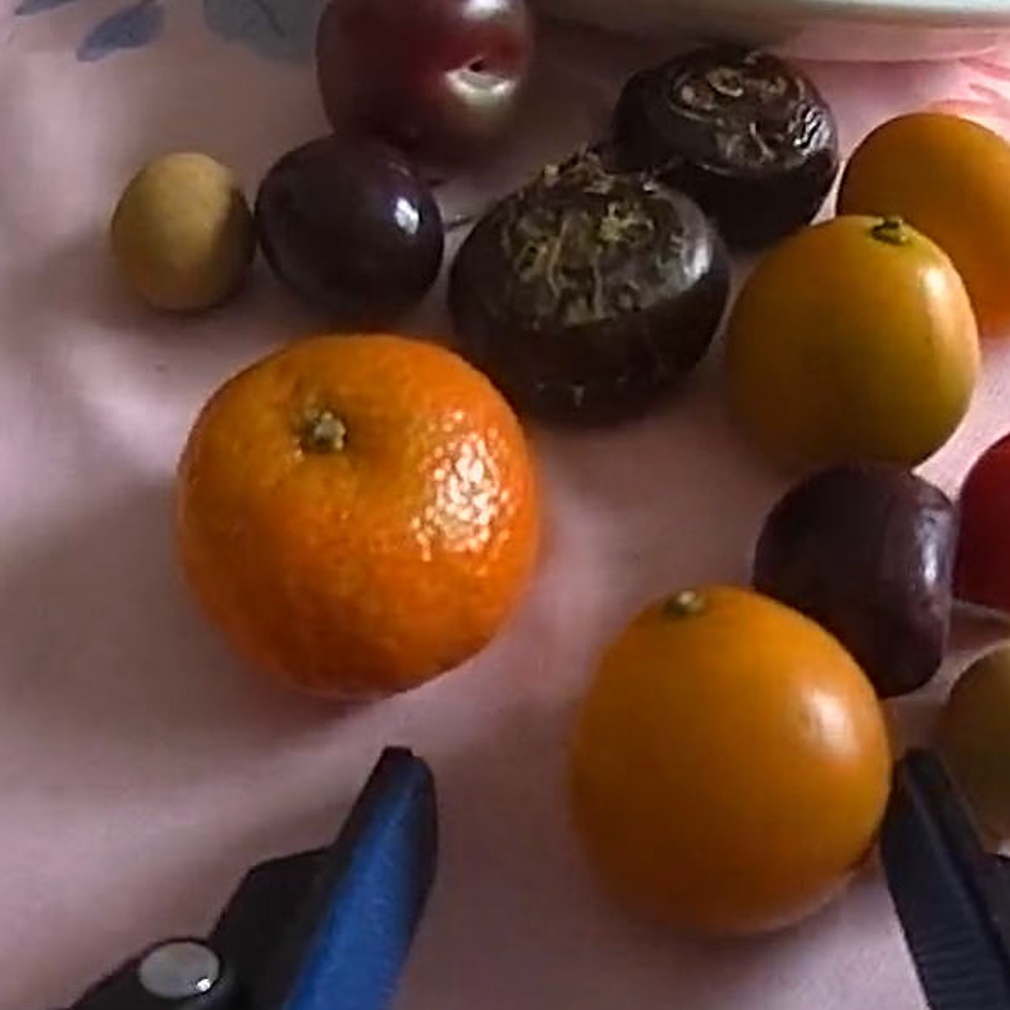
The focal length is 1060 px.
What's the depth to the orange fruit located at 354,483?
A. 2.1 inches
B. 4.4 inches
B
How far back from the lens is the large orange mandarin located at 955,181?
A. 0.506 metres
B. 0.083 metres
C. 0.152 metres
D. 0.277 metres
C
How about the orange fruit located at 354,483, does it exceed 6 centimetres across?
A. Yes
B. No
B
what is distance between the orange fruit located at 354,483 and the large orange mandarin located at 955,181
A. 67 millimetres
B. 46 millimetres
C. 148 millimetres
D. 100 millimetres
D
